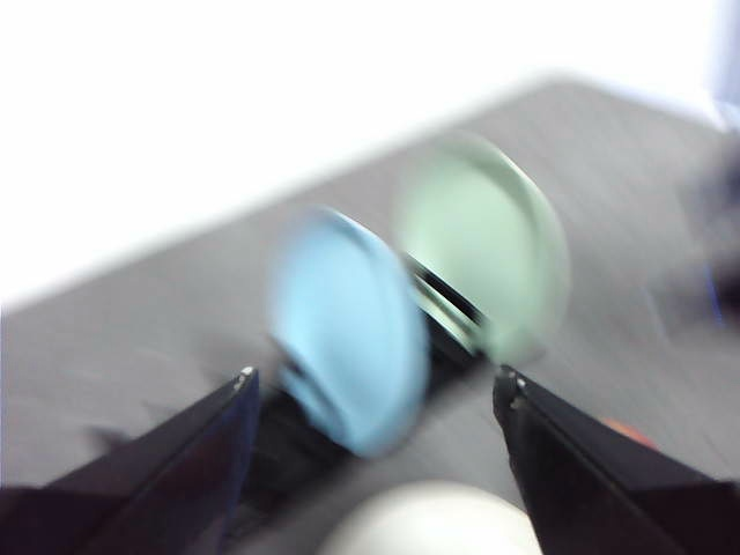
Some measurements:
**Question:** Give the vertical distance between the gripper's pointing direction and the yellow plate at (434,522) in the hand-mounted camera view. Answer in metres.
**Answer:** 0.265 down

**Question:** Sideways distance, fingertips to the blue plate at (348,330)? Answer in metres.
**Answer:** 0.030 left

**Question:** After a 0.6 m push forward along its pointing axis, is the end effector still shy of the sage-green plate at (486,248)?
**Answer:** no

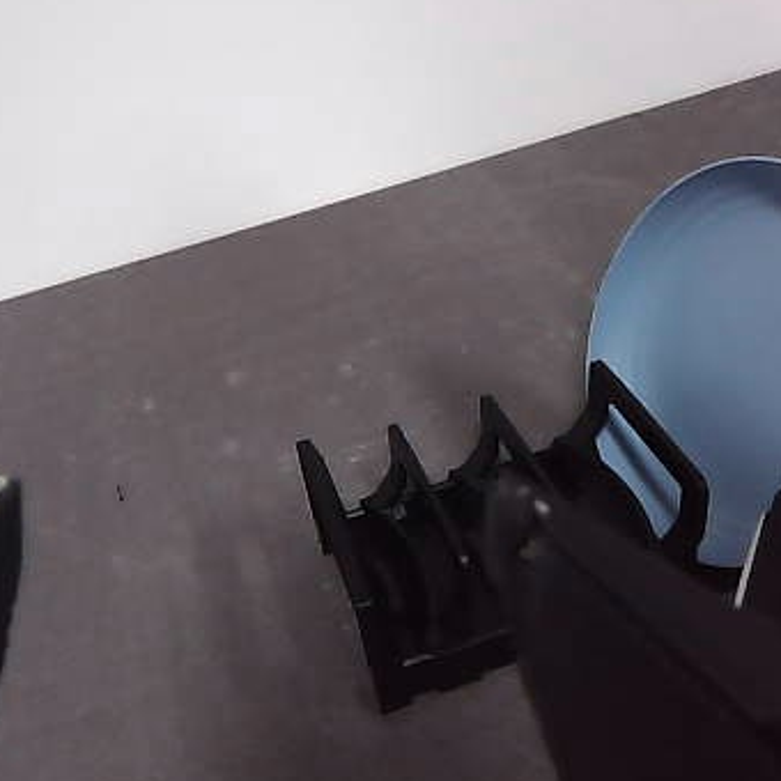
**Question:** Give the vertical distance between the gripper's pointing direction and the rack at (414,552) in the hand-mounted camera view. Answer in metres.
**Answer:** 0.247 down

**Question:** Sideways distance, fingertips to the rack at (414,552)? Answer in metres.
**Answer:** 0.082 right

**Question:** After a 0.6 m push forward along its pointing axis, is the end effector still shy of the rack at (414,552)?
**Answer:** no

